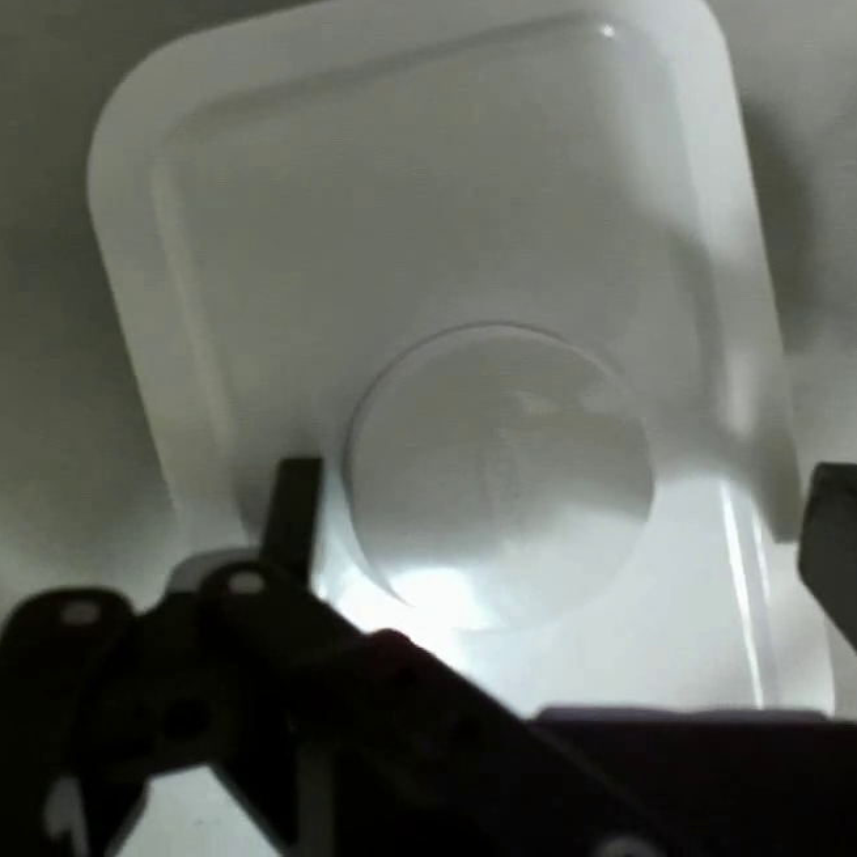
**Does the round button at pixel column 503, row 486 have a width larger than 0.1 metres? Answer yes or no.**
No.

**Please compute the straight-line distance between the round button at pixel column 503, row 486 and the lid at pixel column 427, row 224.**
Roughly 0.045 metres.

